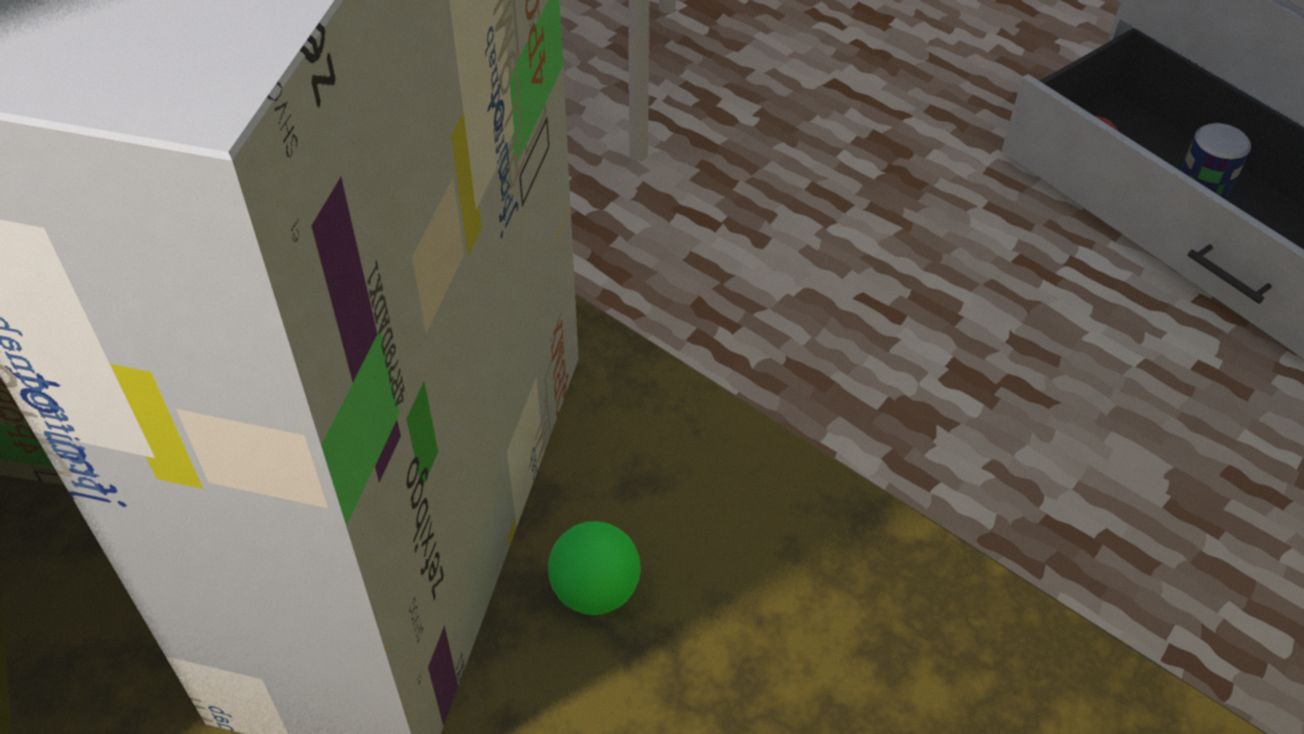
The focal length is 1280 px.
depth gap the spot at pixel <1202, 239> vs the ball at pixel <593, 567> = 1.32 m
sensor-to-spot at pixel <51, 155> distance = 0.19 m
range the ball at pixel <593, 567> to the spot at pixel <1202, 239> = 1.53 m
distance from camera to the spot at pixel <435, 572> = 0.33 m
